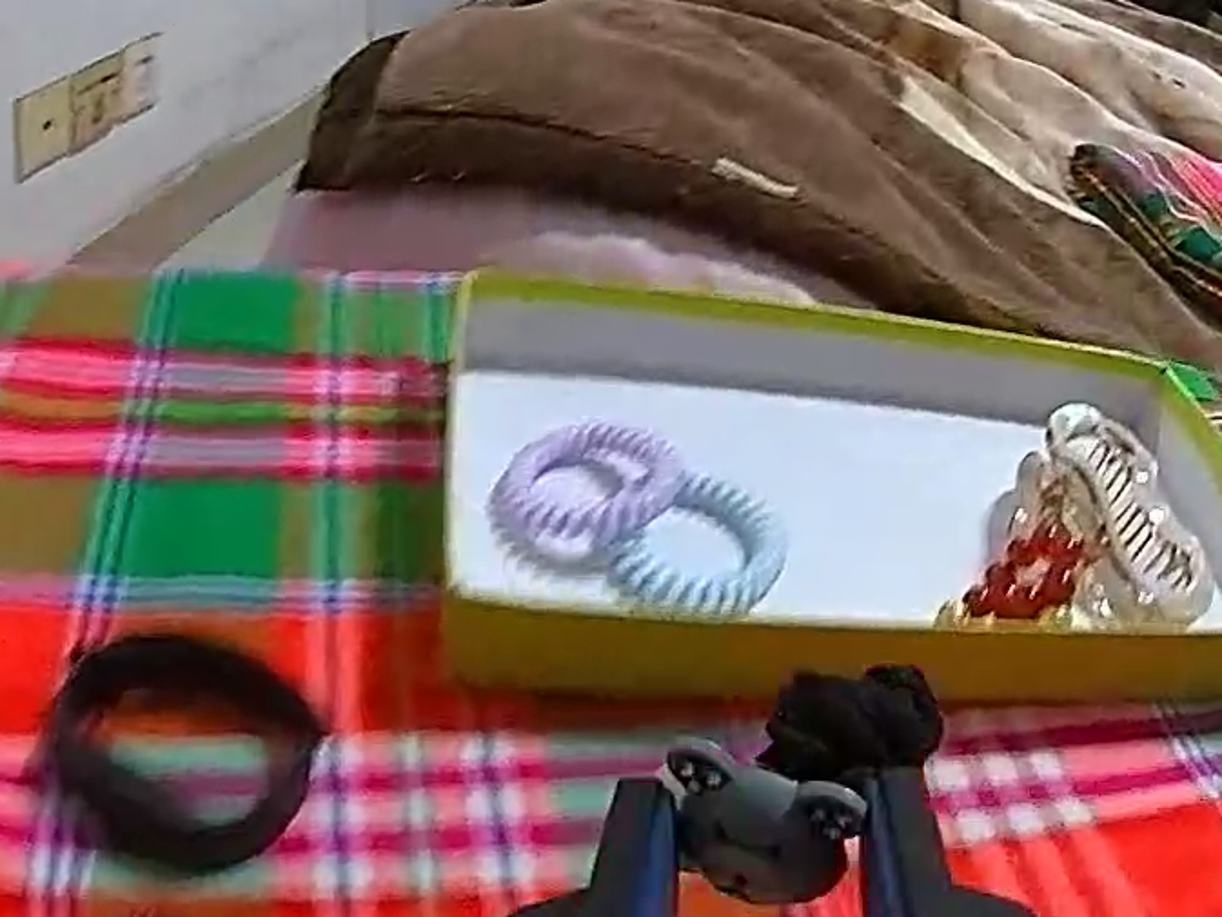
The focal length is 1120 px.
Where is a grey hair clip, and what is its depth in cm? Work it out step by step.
Location: (767, 838)
Edge pixels: (734, 898), (771, 771)
Size in the image = √((771 − 734)² + (898 − 771)²) = 132 px
Physical size ≈ 1.5 cm
Distance = focal length × physical size / size in the image = 1120 × 1.5 / 132 = 12.7 cm
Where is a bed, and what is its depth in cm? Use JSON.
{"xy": [779, 73], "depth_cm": 62.9}
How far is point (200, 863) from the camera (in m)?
0.208
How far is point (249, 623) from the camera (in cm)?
26.3
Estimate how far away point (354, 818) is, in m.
0.231
